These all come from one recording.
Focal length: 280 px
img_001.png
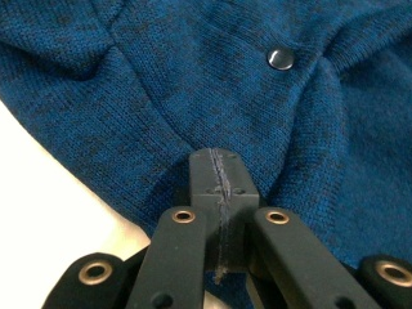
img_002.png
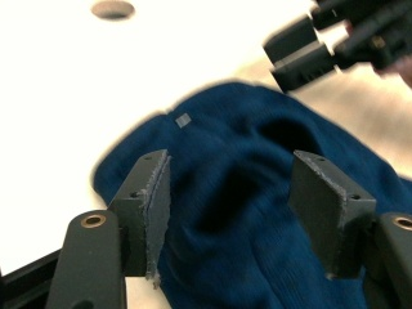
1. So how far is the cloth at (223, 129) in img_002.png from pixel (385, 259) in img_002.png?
15.0 cm
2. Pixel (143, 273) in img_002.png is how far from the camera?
7.5 cm
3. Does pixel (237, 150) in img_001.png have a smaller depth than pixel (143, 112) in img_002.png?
yes
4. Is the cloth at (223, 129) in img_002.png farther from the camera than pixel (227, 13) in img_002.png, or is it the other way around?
pixel (227, 13) in img_002.png
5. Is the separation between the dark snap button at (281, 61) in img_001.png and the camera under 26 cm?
yes
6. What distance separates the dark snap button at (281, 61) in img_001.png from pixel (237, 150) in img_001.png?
6.9 cm
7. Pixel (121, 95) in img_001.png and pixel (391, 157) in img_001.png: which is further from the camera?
pixel (391, 157) in img_001.png
